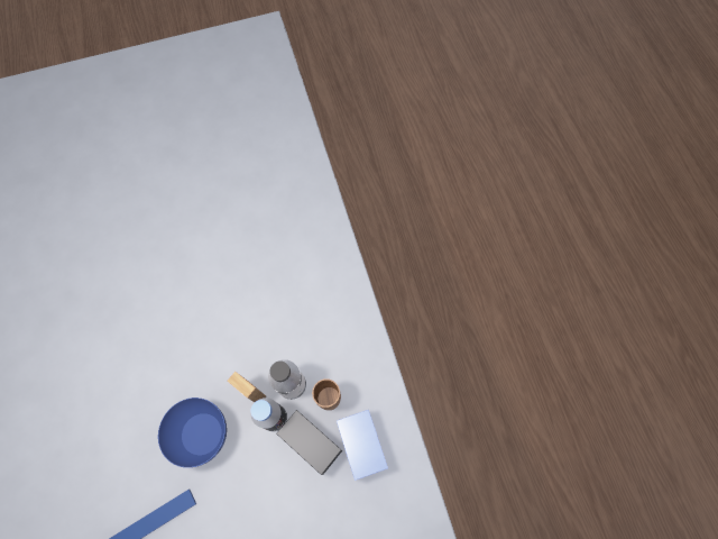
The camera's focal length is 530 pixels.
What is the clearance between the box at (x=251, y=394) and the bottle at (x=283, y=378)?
0.02 metres.

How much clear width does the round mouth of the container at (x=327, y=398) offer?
0.04 metres.

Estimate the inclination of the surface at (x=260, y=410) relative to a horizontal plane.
0°.

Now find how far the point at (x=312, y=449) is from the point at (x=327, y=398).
0.09 metres.

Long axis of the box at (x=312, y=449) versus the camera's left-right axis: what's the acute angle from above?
40°.

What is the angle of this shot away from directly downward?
21°.

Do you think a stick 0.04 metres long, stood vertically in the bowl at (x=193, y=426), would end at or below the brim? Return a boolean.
True

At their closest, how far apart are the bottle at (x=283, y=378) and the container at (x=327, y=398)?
0.02 metres.

